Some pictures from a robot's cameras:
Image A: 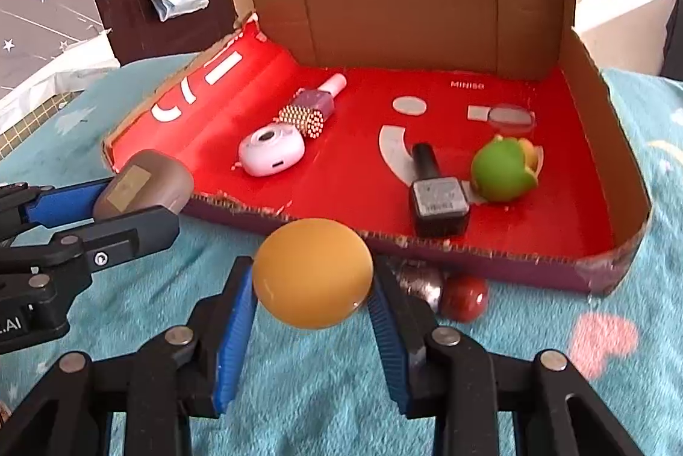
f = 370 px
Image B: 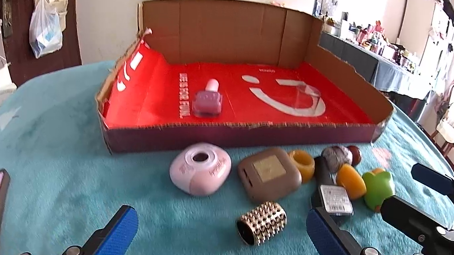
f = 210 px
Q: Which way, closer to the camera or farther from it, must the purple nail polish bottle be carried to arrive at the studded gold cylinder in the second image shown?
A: closer
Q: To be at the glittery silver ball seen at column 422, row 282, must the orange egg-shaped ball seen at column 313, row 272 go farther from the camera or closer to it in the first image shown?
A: farther
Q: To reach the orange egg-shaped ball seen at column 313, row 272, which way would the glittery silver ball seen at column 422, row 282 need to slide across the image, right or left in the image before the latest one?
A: left
